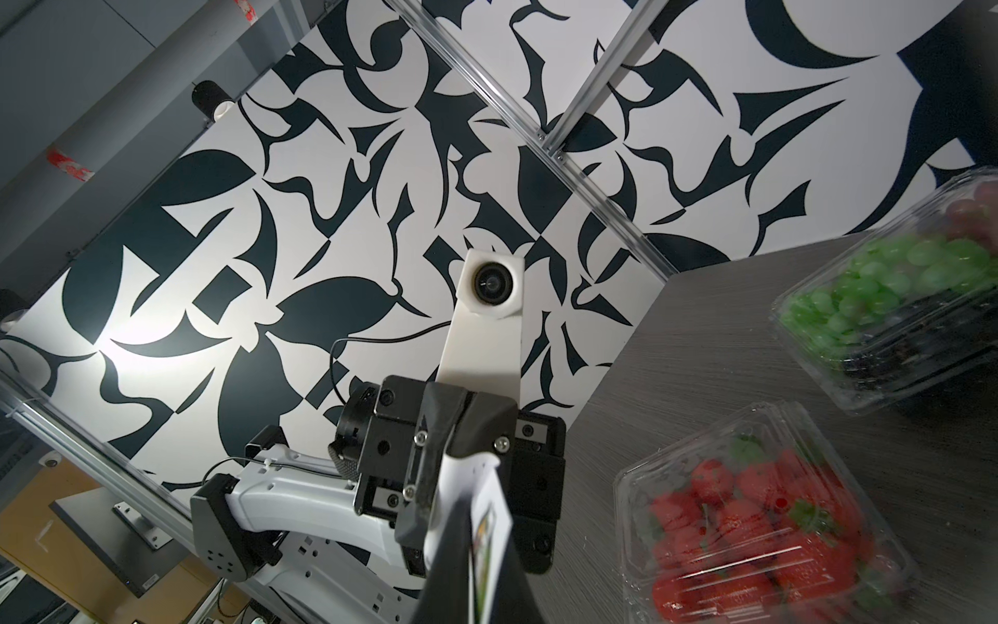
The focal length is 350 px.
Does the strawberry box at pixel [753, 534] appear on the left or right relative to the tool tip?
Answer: right
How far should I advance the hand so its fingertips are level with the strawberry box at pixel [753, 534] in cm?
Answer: 11.8
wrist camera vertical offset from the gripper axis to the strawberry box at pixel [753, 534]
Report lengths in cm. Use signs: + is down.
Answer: 18.6
